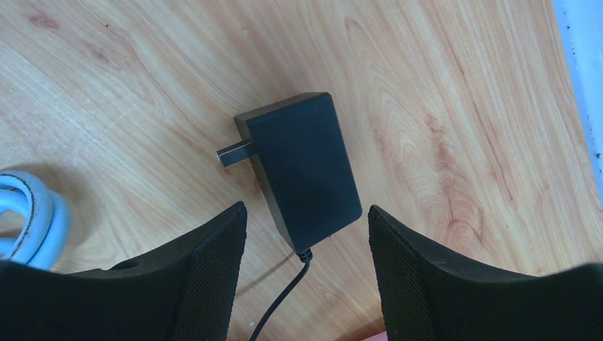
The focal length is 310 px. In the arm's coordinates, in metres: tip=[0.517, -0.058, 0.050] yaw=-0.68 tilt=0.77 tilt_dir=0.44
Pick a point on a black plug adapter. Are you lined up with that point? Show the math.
Black plug adapter: at (289, 131)
Going straight down, the gripper lands at: (303, 210)
Gap right in the picture ≈ -0.008 m
Gap up in the picture ≈ 0.039 m
Picture right, in the arm's axes = (cos(yaw), sin(yaw)) = (cos(-0.68), sin(-0.68)) = (0.778, -0.629)
Picture up, in the arm's axes = (-sin(yaw), cos(yaw)) = (0.629, 0.778)
Move = gap right × picture right + gap up × picture up = -0.008 × (0.778, -0.629) + 0.039 × (0.629, 0.778) = (0.018, 0.035) m
New position = tip + move = (0.517, -0.058) + (0.018, 0.035) = (0.535, -0.023) m
Length of the move = √(0.018² + 0.035²) = 0.039 m
Lined up (within 0.02 m)? 0.039 ≥ 0.02, so no
